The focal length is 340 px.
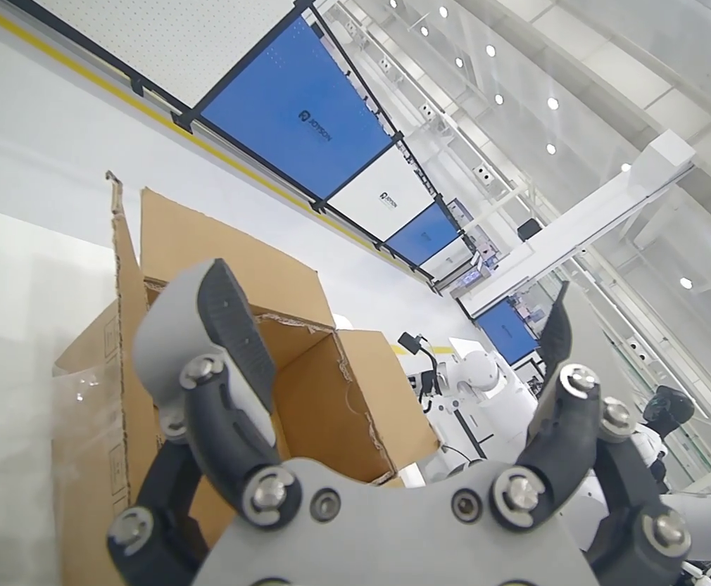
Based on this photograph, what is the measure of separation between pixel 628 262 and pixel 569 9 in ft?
14.738

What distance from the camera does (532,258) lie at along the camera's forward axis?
5.200 metres

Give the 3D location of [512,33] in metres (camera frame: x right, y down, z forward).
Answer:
(2.569, -4.316, 4.904)

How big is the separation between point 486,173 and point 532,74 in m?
1.825

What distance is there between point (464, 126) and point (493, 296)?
348.5 centimetres

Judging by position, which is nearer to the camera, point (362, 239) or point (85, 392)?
point (85, 392)

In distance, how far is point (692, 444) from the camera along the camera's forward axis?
511.8 cm

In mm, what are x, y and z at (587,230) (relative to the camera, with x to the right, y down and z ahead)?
(3509, -937, 4648)

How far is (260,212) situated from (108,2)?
1.344 metres

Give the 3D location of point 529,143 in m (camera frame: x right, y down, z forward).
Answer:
(3.340, -2.889, 5.929)

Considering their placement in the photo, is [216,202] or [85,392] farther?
[216,202]

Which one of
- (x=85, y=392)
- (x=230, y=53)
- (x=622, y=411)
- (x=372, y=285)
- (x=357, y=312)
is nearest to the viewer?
(x=622, y=411)

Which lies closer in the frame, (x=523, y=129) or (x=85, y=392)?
(x=85, y=392)

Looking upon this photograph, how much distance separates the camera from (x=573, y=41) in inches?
158.68

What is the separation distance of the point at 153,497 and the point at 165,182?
6.697ft

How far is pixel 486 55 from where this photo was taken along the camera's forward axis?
5521 millimetres

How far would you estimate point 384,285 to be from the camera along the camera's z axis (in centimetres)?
383.8

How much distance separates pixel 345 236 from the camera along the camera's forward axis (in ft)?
12.329

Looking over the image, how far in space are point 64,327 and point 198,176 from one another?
6.262ft

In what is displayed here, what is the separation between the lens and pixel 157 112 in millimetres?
2073

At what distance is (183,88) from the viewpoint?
6.836 ft

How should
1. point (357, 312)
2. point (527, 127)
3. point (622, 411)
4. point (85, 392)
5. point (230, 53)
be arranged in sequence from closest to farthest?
point (622, 411) → point (85, 392) → point (230, 53) → point (357, 312) → point (527, 127)

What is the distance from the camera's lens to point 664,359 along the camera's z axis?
17.857 feet
